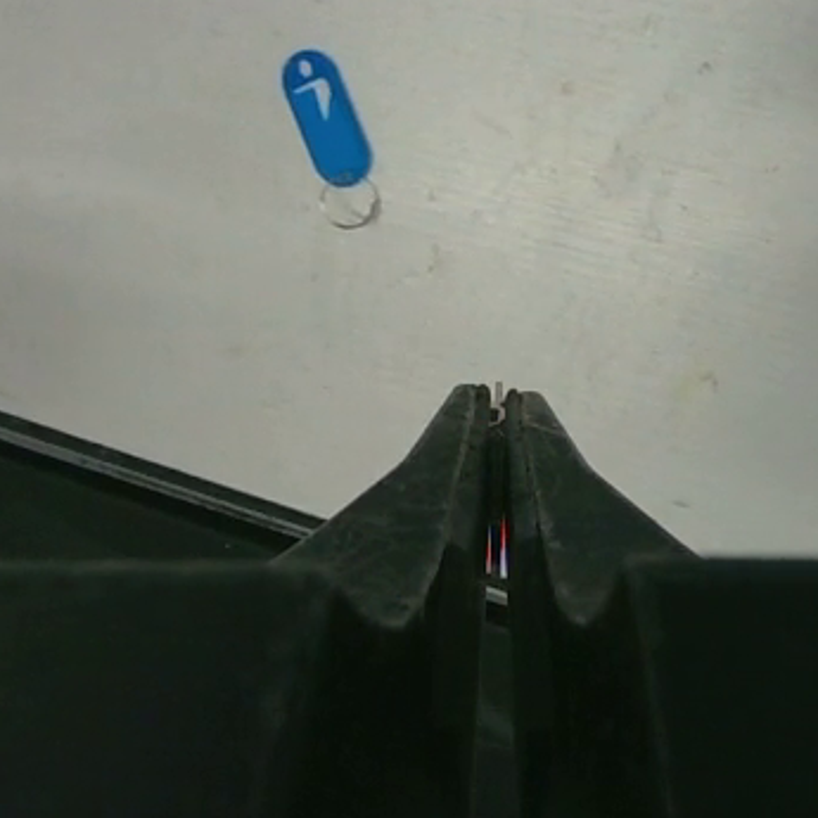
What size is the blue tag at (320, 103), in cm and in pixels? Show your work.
Actual span: about 4.8 cm
Opposite edges: (300, 54), (352, 183)
Span in pixels = sqrt((352 - 300)^2 + (183 - 54)^2) = 139 px
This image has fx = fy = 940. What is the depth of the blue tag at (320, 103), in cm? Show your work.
Distance = focal length * actual span / span in pixels = 940 * 4.8 / 139 = 32.5 cm
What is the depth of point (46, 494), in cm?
43.6
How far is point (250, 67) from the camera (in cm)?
32.8
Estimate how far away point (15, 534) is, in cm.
45.2
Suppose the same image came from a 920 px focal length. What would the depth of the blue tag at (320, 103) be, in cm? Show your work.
Distance = focal length * actual span / span in pixels = 920 * 4.8 / 139 = 31.8 cm
